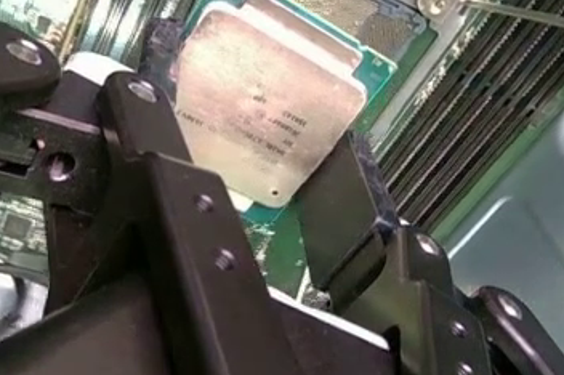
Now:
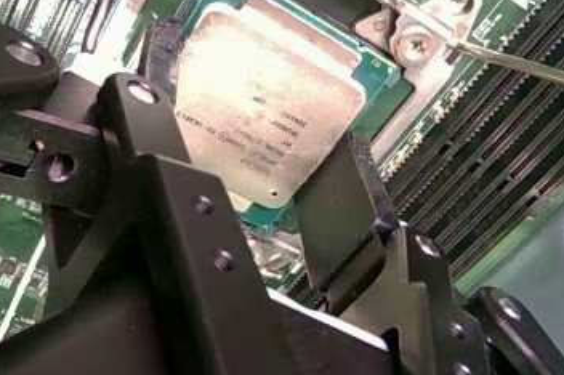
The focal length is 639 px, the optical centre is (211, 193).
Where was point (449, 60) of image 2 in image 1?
[461, 12]
